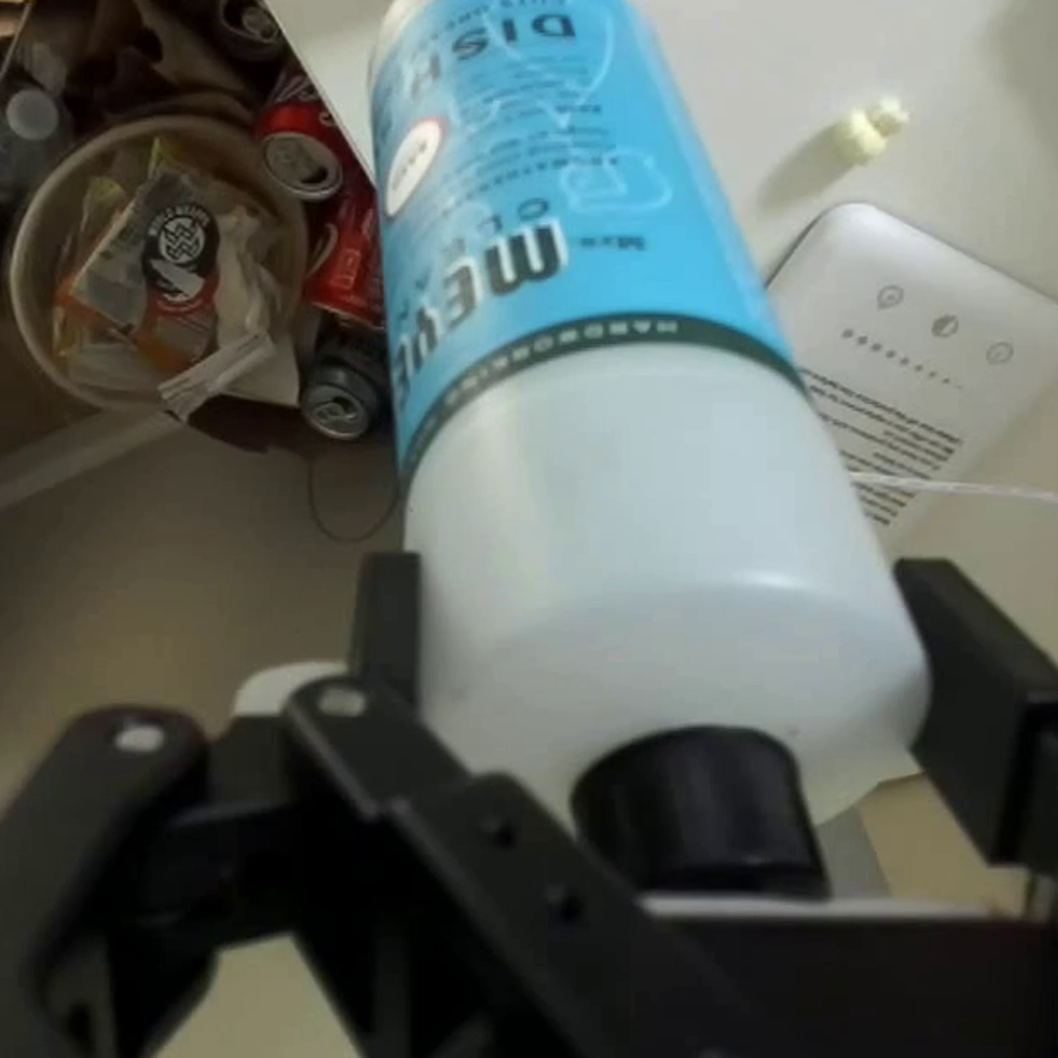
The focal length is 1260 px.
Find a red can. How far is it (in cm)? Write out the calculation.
Pixel: (309, 153)
Endpoints: (270, 96), (333, 195)
Size in pixels = √((333 − 270)² + (195 − 96)²) = 117 px
True size ≈ 7.3 cm
Depth = focal length × true size / size in pixels = 1260 × 7.3 / 117 = 78.6 cm
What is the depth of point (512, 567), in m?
0.138
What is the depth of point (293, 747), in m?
0.118
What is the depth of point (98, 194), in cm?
77.2
